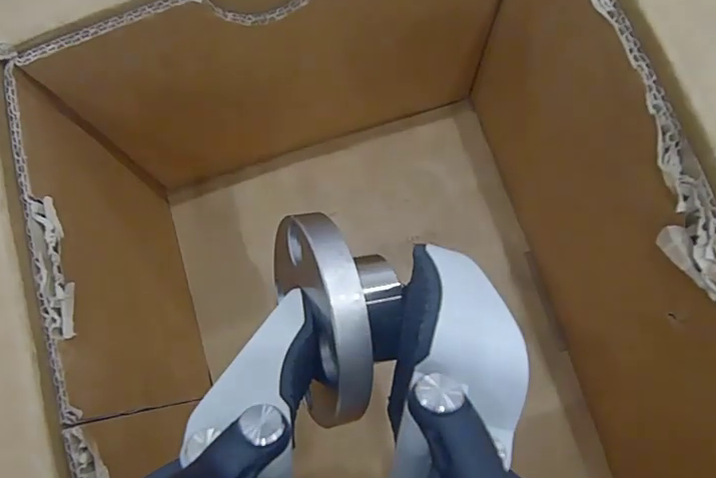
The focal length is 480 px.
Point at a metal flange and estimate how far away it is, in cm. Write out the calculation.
Pixel: (332, 325)
Edges: (300, 216), (355, 420)
Apparent size = √((355 − 300)² + (420 − 216)²) = 211 px
Physical size ≈ 5.3 cm
Depth = focal length × physical size ÷ apparent size = 480 × 5.3 ÷ 211 = 12.1 cm
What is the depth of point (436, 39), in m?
0.246
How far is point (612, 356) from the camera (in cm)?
23.9
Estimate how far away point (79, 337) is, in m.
0.180
